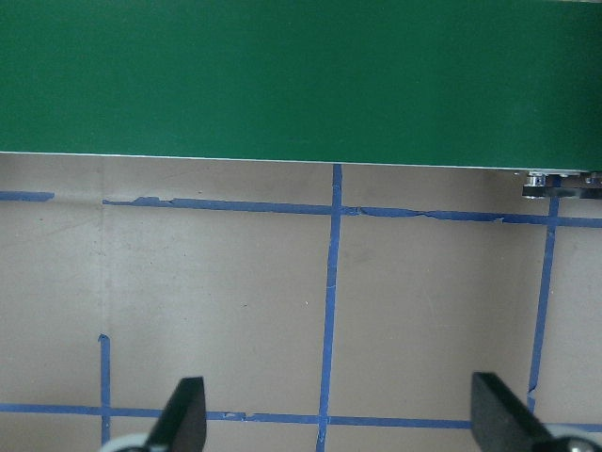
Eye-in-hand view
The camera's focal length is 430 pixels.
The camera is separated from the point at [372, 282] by 19 inches.
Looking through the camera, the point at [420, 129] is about 15 inches away.
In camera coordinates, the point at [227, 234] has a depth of 18 inches.
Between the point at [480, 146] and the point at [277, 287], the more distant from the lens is the point at [277, 287].
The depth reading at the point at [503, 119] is 15 inches.
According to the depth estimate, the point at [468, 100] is 15 inches from the camera.
